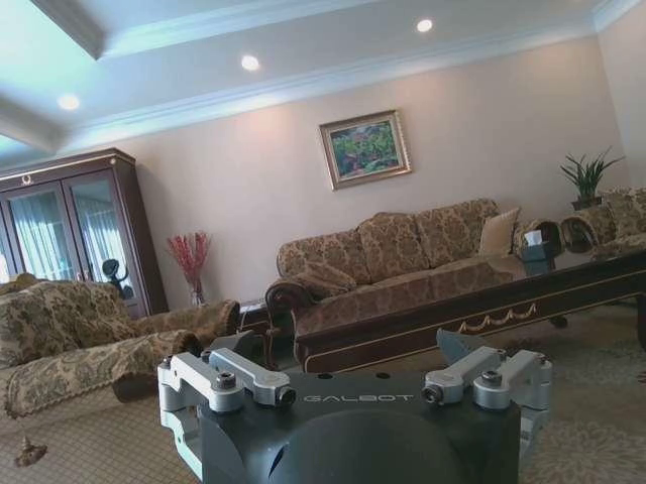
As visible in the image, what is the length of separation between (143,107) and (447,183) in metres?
2.944

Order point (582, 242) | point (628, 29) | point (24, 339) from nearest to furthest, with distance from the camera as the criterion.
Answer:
point (24, 339) → point (582, 242) → point (628, 29)

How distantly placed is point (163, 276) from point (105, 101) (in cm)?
160.2

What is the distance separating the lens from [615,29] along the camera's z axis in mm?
3745

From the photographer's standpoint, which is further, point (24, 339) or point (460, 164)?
point (460, 164)

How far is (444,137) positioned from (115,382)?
11.438 feet

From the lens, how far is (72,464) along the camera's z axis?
1.451m

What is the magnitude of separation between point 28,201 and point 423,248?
336.4 centimetres

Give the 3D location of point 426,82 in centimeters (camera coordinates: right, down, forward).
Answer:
(98.7, -160.9, 385.0)

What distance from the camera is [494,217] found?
3341 millimetres

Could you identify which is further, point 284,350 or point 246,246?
point 246,246

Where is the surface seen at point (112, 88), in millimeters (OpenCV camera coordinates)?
(-1721, -1292, 3194)

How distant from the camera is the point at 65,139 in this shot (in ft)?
12.025

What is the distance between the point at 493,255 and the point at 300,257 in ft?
5.209

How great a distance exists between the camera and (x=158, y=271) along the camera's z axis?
3660mm

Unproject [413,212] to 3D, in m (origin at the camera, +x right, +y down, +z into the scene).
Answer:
(0.851, -0.338, 3.830)

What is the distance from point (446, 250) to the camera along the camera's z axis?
347.2 cm

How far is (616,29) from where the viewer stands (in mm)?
3734

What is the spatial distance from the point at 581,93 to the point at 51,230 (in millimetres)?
5076

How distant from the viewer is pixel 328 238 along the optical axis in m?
3.521

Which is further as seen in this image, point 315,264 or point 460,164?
point 460,164

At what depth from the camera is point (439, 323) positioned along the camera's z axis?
171.9cm

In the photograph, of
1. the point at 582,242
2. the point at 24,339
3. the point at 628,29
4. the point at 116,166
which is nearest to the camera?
the point at 24,339
